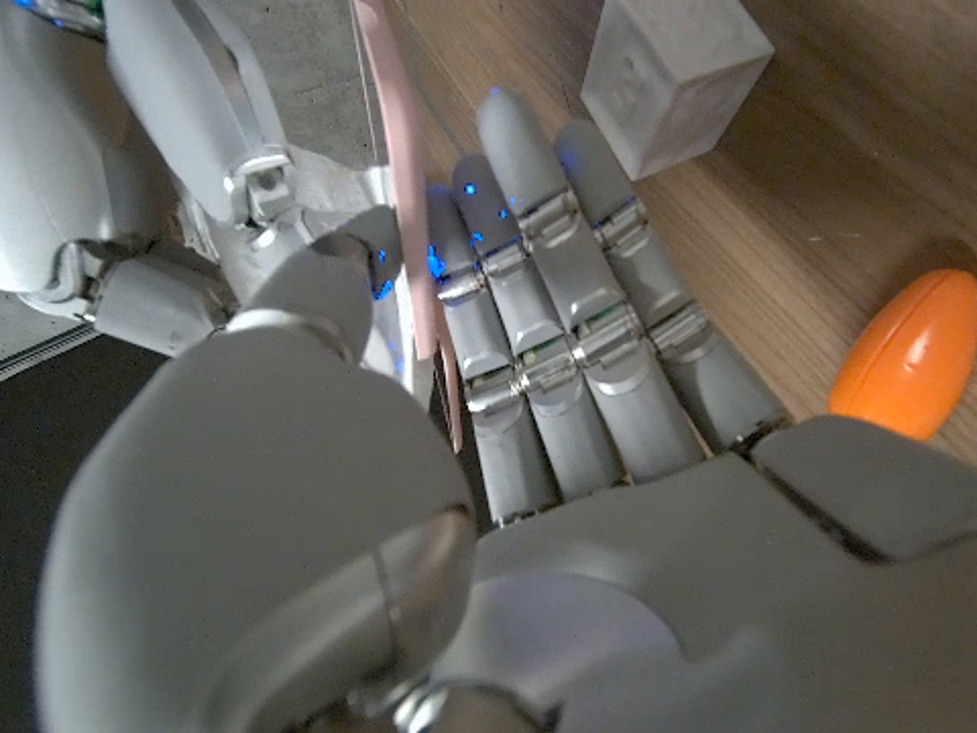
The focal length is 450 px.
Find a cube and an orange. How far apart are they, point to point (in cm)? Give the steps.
Cube: at (672, 82), depth ≈ 18.3 cm
Orange: at (906, 351), depth ≈ 16.3 cm
Difference in the image plane ≈ 12.8 cm
Depth difference = 18.3 - 16.3 = 2.0 cm
Total distance = √(difference in the image plane² + depth difference²) = √(12.8² + 2.0²) = 13.0 cm
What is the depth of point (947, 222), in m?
0.16
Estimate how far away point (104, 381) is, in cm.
77.9
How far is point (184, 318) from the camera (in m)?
0.14
